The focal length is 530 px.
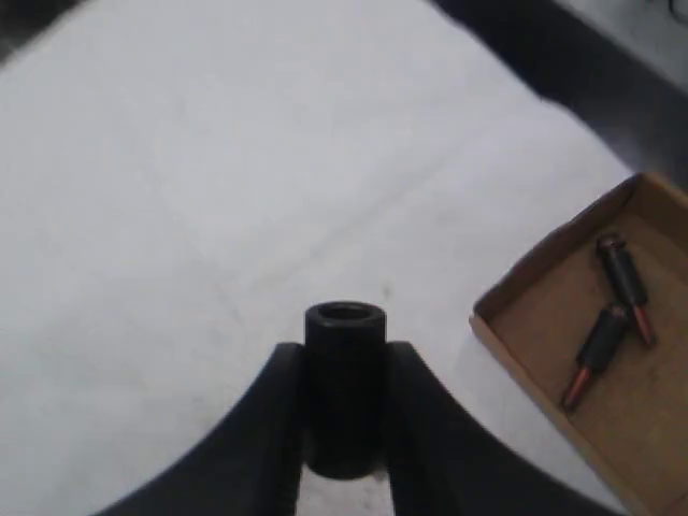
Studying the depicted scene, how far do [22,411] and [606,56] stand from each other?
54.3 cm

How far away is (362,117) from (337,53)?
0.248 feet

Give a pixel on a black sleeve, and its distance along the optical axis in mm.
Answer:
(344, 376), 107 mm

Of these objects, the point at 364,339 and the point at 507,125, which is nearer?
the point at 364,339

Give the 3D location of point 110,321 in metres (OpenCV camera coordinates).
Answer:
(-0.192, 0.071, 0.433)

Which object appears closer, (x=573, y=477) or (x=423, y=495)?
(x=423, y=495)

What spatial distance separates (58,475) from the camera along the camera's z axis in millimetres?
395

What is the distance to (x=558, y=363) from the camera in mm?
347

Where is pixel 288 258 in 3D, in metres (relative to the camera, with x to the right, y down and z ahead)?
(-0.045, 0.019, 0.419)

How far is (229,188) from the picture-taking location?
455 mm

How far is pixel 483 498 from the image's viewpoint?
0.063 metres

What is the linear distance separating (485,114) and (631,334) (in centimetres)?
19.5

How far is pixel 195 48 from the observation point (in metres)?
0.522

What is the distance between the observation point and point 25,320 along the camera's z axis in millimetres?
451

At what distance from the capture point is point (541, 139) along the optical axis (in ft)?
1.336

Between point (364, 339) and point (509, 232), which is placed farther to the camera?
point (509, 232)

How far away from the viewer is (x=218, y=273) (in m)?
0.428

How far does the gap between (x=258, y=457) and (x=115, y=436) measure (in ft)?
1.249
